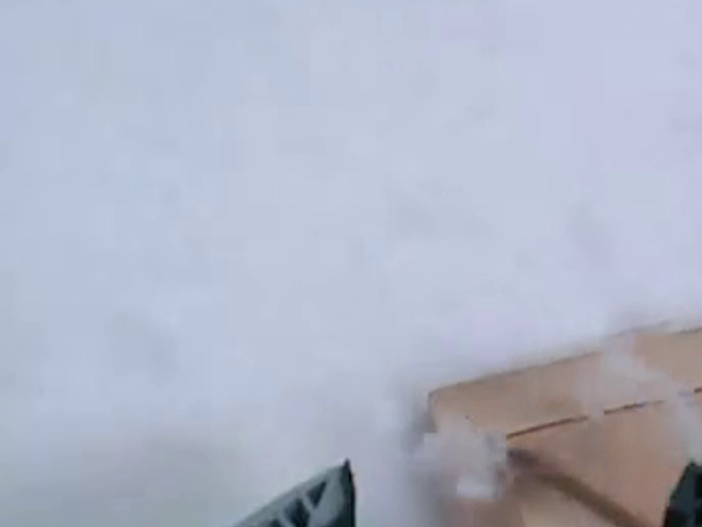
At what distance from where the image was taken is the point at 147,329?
0.484ft

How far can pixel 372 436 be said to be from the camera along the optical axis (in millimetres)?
141

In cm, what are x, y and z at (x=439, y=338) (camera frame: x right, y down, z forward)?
(1.4, 1.2, 14.4)

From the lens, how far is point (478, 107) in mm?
151

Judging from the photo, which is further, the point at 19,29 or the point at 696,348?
the point at 19,29

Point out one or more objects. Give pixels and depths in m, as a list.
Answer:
- square wooden tray (572, 399): 0.135 m

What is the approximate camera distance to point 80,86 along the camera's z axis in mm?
157

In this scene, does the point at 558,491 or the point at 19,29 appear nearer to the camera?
the point at 558,491

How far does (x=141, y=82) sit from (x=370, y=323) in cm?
5.5

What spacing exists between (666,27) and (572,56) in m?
0.016

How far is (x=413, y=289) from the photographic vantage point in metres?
0.146

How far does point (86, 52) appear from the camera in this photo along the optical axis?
0.520 ft

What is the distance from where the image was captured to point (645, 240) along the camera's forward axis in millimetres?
145

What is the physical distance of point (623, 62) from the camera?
15.1 centimetres

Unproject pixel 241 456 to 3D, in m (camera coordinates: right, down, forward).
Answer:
(-0.017, 0.030, 0.142)

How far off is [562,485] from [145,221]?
0.077 metres
